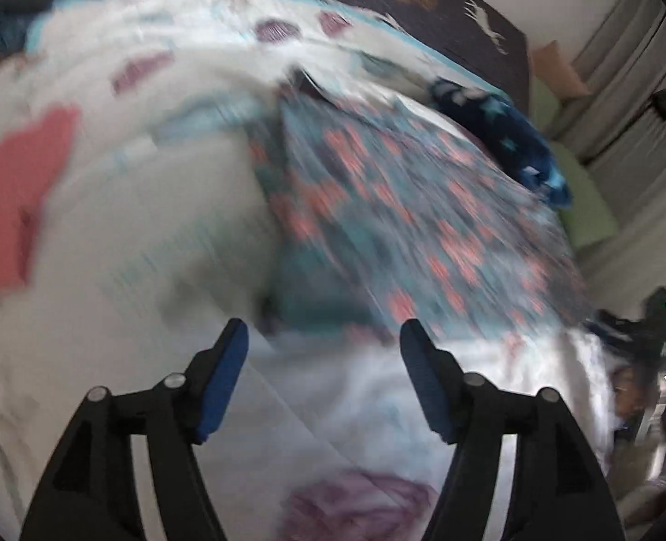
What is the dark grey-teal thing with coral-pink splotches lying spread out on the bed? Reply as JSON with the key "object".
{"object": "patterned cloth"}

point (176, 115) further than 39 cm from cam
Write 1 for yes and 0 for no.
0

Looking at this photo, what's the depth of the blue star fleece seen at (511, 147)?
38.4 cm.

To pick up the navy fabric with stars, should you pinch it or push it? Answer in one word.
Pinch

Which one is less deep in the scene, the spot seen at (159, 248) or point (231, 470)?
Point (231, 470).

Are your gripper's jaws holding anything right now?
No, they're open and empty.

